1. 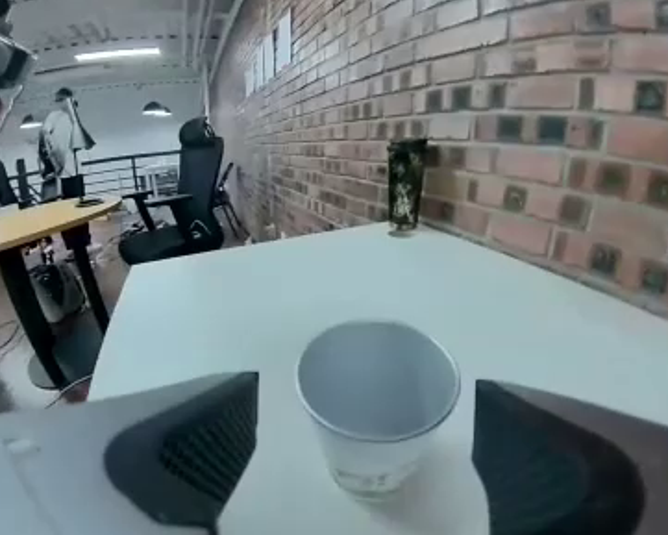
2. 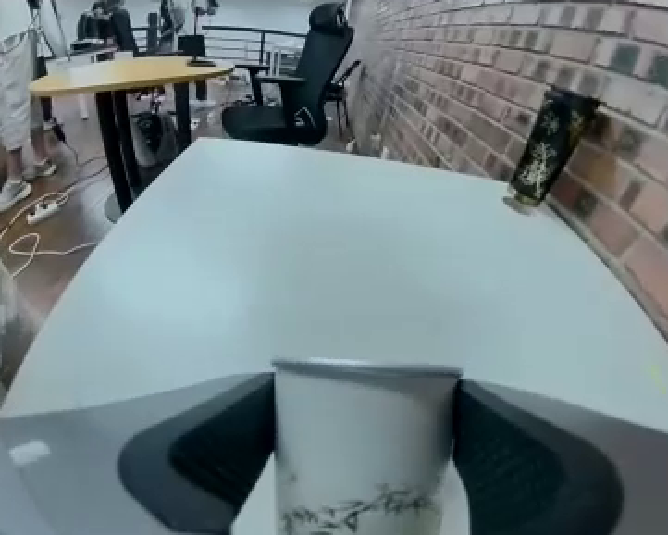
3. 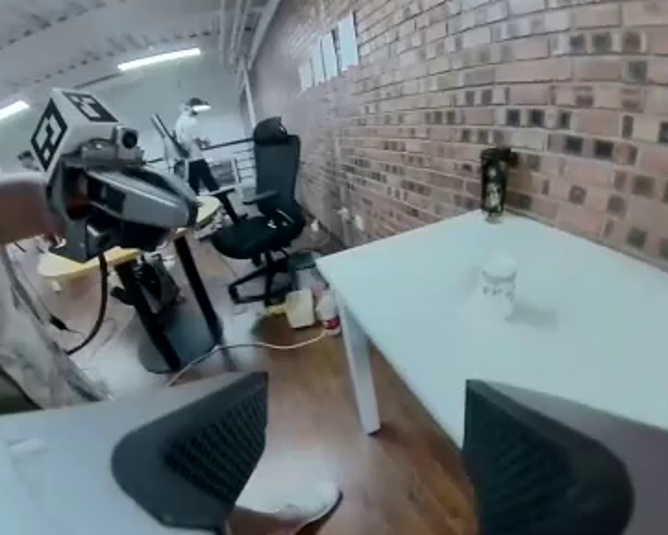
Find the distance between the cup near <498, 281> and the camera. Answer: Approx. 366 mm
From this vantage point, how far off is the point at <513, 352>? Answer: Approx. 339 mm
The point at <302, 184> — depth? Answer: Approx. 3217 mm
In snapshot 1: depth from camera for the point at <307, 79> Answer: Approx. 1036 mm
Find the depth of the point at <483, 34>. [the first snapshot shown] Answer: Approx. 368 mm
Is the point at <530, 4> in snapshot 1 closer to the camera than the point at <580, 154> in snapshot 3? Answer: Yes
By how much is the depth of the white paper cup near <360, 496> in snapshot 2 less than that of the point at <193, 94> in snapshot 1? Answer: 4181 mm
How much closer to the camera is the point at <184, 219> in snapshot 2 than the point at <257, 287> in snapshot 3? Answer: 1851 mm
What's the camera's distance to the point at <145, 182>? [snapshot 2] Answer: Approx. 1647 mm
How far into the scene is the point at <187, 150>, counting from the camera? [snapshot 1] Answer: Approx. 1636 mm
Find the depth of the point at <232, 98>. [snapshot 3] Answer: Approx. 4553 mm
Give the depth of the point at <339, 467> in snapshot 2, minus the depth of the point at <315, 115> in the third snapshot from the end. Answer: -967 mm
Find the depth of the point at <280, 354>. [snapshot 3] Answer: Approx. 1500 mm
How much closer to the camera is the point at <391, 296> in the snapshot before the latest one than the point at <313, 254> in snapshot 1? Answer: 269 mm
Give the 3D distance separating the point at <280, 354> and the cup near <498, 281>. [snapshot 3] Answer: Approx. 1330 mm
